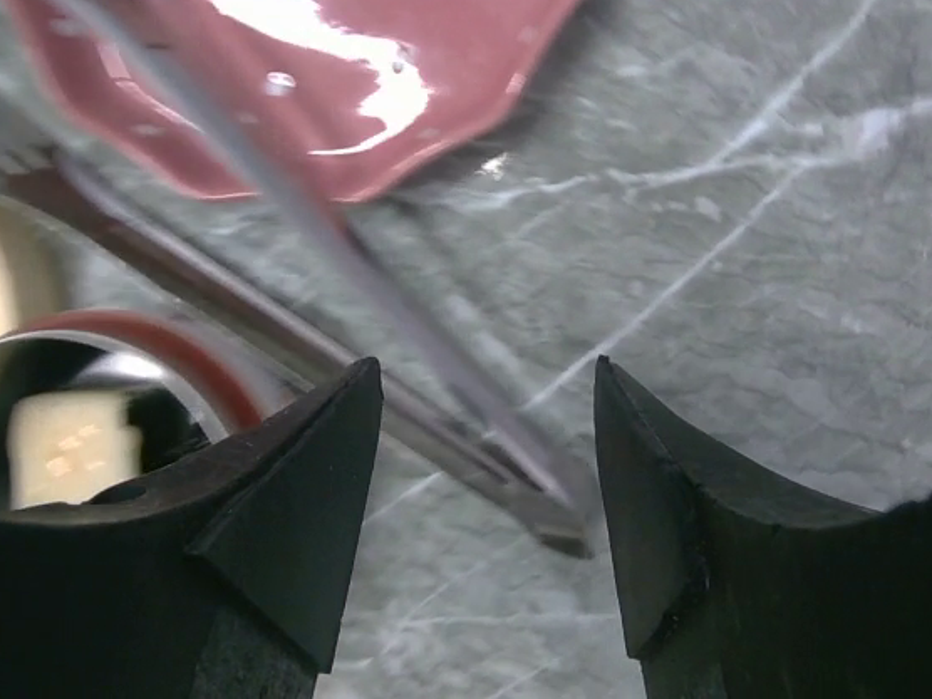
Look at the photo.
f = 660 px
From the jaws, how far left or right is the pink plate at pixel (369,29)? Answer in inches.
1.5 inches to the left

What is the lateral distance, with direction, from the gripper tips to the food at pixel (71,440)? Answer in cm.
13.0 centimetres to the left

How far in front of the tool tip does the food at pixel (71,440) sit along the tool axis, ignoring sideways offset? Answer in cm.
1.2 centimetres

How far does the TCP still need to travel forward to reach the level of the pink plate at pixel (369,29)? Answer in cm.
11.5 centimetres

